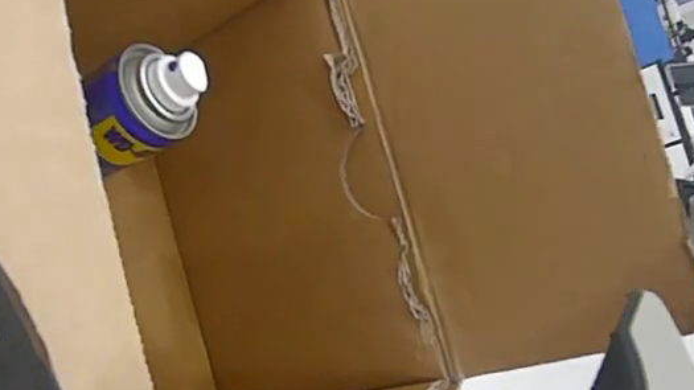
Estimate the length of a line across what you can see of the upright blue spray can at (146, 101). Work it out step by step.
True span ≈ 4.5 cm
Edge pixels: (124, 50), (167, 147)
Apparent span = √((167 − 124)² + (147 − 50)²) = 106 px
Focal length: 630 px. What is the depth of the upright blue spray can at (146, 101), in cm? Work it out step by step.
Depth = focal length × true span ÷ apparent span = 630 × 4.5 ÷ 106 = 26.7 cm
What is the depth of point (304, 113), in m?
0.341
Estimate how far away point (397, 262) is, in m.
0.322
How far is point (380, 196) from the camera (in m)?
0.324
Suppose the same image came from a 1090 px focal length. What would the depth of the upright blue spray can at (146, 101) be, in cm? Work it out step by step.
Depth = focal length × true span ÷ apparent span = 1090 × 4.5 ÷ 106 = 46.3 cm
